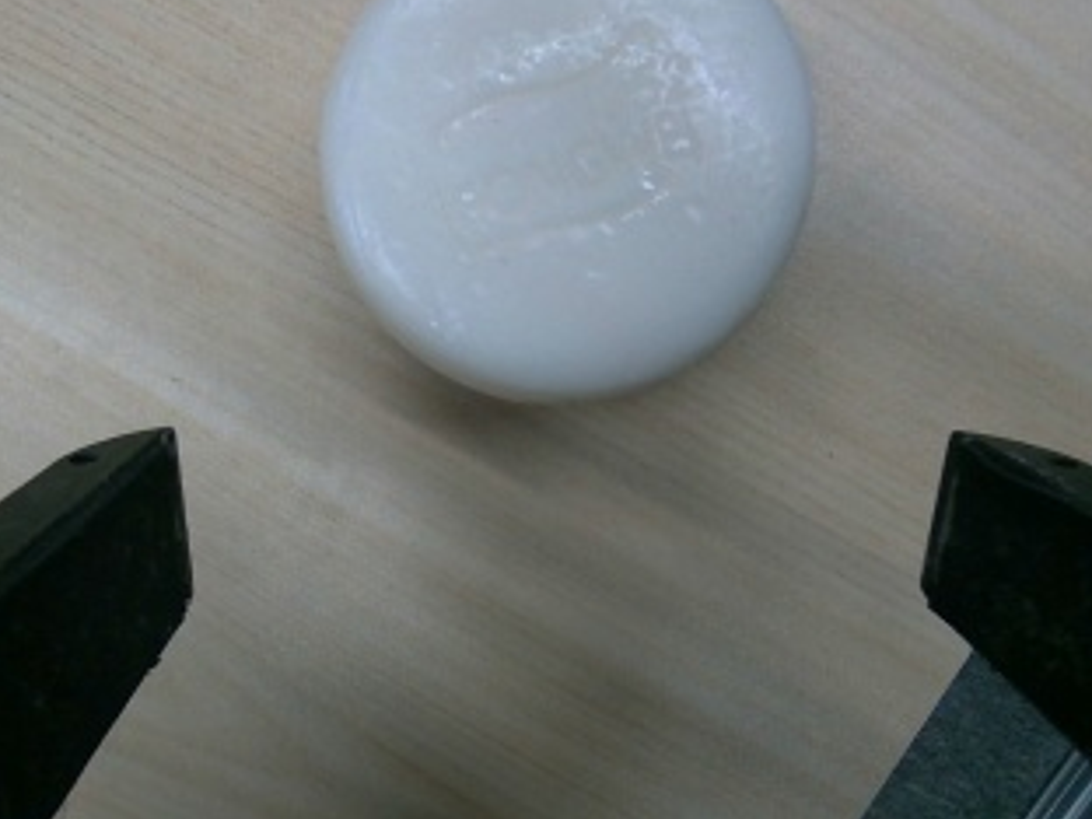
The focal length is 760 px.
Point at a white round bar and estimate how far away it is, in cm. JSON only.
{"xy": [568, 180], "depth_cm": 9.5}
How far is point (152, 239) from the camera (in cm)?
14.0
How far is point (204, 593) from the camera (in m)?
0.147
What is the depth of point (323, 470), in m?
0.143
